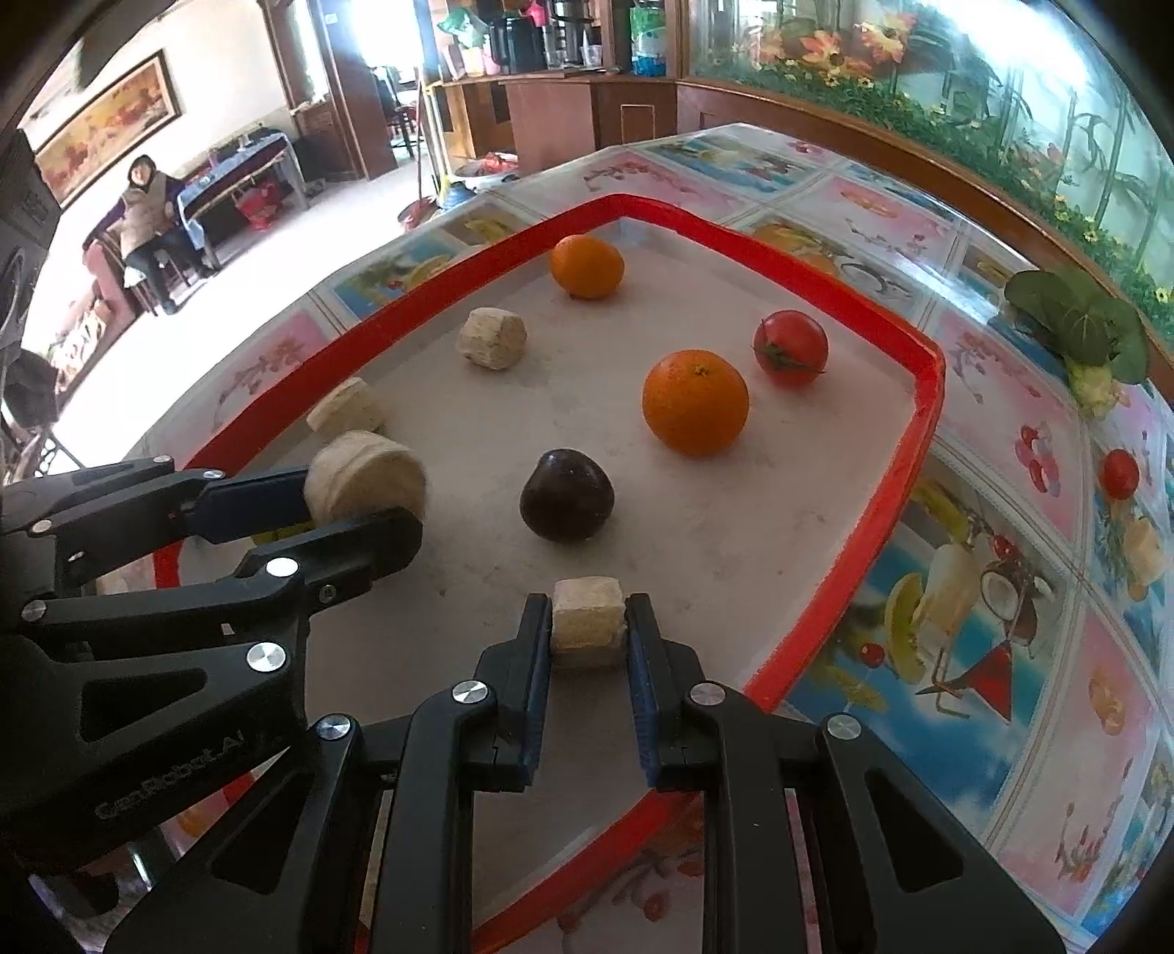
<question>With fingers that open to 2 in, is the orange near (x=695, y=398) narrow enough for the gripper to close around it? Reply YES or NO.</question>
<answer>YES</answer>
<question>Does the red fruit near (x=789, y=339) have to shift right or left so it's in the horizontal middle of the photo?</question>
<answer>left</answer>
